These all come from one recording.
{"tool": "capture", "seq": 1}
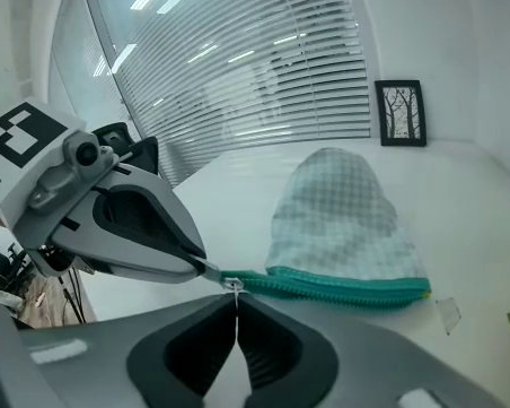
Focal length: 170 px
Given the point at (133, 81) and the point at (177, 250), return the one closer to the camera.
the point at (177, 250)

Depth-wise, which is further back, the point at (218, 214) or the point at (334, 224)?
the point at (218, 214)

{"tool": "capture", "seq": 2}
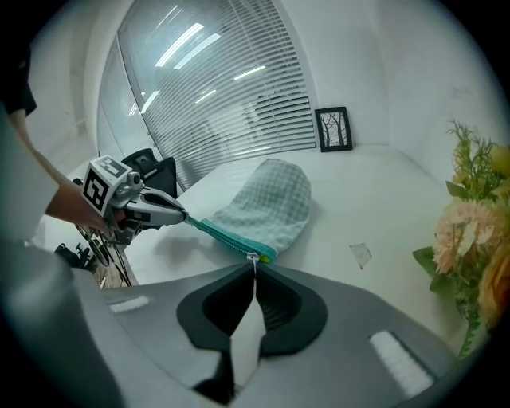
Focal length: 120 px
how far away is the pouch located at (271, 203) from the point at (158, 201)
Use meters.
roughly 0.228 meters

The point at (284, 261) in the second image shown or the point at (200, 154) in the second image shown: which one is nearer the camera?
the point at (284, 261) in the second image shown

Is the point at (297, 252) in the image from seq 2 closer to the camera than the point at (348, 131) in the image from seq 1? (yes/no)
yes

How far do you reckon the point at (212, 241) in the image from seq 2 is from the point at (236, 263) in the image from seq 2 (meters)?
roughly 0.069 meters

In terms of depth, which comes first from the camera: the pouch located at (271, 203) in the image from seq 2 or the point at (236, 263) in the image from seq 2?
the point at (236, 263) in the image from seq 2

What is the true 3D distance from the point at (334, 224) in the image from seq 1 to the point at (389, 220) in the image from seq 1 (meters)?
roughly 0.064 meters

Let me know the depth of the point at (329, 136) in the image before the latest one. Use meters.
roughly 0.490 meters

